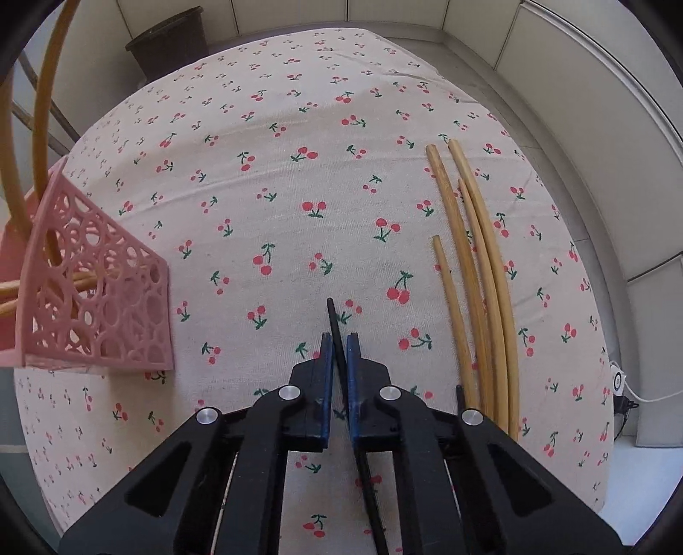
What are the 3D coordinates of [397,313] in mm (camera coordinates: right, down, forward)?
(28, 17, 132)

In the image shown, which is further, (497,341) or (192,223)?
(192,223)

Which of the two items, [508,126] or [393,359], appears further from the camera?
[508,126]

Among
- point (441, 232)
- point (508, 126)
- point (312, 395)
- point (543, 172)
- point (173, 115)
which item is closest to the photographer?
point (312, 395)

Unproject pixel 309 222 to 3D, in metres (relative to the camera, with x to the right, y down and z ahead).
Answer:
(-0.019, -0.032, 0.147)

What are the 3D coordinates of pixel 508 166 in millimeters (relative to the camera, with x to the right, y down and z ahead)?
(134, -90, 167)

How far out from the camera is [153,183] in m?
0.158

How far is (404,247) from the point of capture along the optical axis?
0.143m

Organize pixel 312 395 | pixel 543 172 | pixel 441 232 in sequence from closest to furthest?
pixel 312 395, pixel 441 232, pixel 543 172

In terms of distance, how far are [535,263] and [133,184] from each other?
310 mm

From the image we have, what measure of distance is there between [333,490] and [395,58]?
36.4 centimetres

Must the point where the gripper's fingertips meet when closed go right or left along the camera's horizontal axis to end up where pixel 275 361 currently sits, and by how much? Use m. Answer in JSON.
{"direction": "left", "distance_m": 0.032}

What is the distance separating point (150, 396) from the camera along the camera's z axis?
114 mm

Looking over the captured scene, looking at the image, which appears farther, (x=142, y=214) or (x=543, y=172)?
(x=543, y=172)

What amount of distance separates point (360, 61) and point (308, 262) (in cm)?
22.4

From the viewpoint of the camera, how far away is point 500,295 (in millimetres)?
132

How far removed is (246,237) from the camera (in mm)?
144

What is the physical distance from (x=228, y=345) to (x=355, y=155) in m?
0.141

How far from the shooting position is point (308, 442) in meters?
0.066

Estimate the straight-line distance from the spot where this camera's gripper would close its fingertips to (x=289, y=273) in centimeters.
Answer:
4.7

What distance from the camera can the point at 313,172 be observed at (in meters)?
0.158

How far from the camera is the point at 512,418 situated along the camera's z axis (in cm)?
11.0

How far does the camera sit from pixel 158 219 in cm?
15.0

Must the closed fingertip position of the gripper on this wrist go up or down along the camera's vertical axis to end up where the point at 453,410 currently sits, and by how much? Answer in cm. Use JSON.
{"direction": "down", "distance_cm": 3.3}

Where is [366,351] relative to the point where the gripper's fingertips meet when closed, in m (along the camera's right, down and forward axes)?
(0.012, 0.001, -0.005)

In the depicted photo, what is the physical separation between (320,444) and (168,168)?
0.688 feet

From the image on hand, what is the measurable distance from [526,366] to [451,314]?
0.061m
